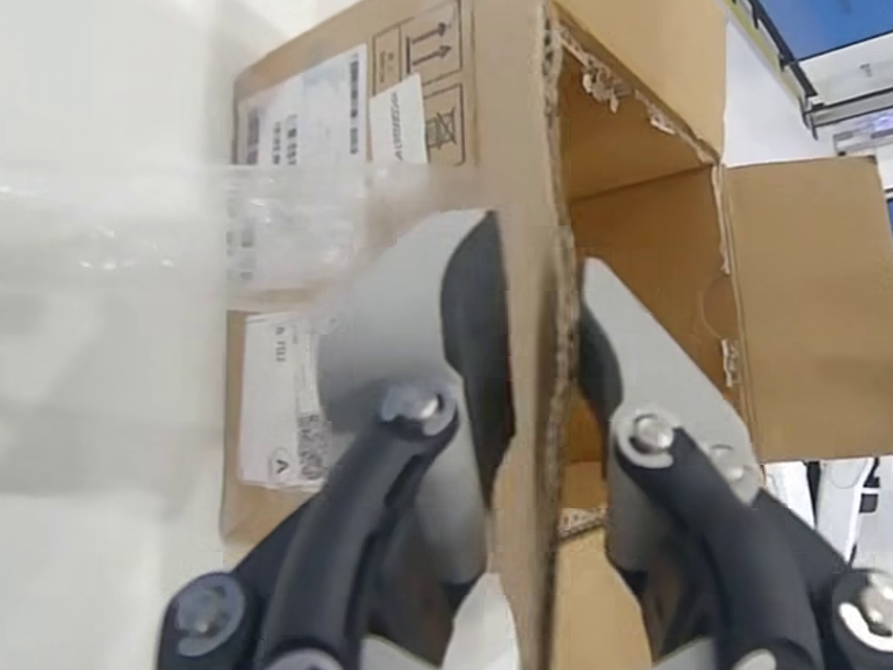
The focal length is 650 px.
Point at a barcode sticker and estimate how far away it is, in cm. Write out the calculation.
Position in the image: (283, 431)
Edges: (286, 313), (286, 487)
Span in pixels = 487 - 313 = 174 px
Physical span ≈ 7.3 cm
Depth = focal length · physical span / span in pixels = 650 · 7.3 / 174 = 27.3 cm
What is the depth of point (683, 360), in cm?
10.2
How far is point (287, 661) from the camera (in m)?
0.060
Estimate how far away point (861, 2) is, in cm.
384.2
